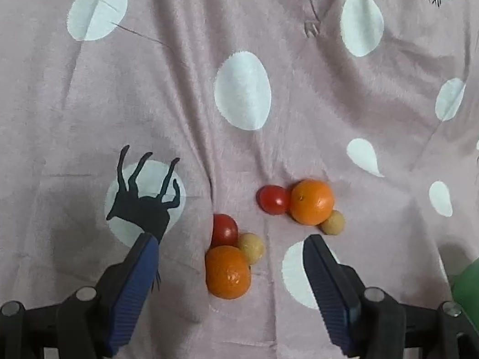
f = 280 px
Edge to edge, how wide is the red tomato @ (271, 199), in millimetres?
Around 32 millimetres, I'd say.
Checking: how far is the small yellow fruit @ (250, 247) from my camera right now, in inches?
Looks like 8.7 inches.
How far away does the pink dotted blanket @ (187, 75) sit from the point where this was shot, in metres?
Roughly 0.225 metres.
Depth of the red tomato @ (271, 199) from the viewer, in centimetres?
About 26.5 centimetres from the camera.
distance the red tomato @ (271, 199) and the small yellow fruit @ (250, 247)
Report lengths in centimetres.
Roughly 6.0 centimetres in a straight line.
